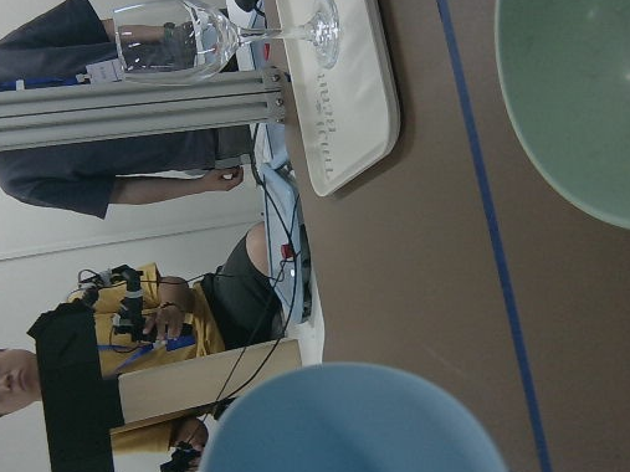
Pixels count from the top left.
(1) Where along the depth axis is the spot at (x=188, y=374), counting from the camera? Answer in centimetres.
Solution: 125.5 centimetres.
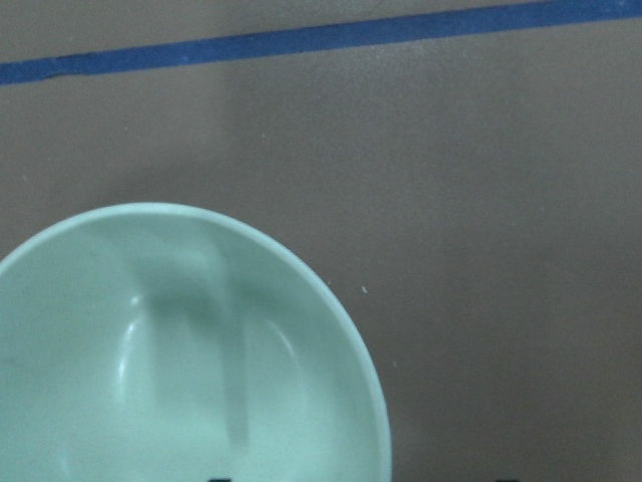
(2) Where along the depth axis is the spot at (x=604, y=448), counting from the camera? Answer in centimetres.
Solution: 16.5 centimetres.
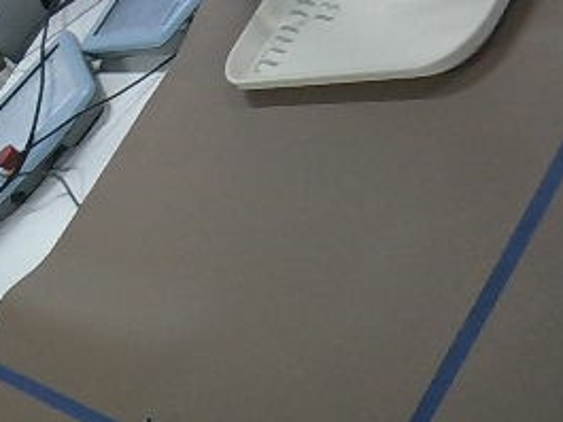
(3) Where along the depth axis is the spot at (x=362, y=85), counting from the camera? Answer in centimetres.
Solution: 58.5 centimetres.
